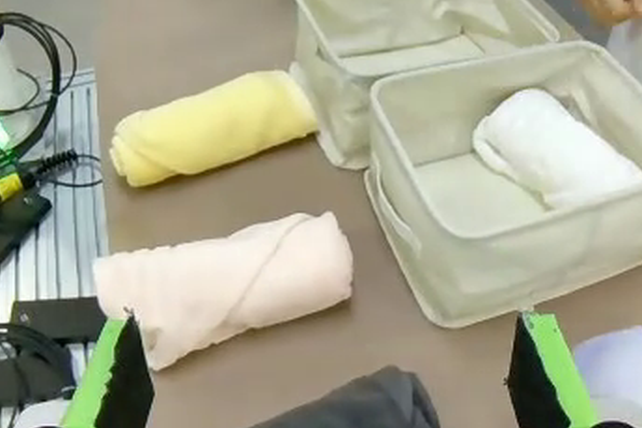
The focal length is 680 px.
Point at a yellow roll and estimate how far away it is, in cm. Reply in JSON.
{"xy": [200, 133], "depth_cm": 72.9}
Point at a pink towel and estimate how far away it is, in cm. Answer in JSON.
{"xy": [193, 294], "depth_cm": 56.3}
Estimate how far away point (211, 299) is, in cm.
56.4
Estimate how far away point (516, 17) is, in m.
0.863
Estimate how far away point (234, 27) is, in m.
0.995
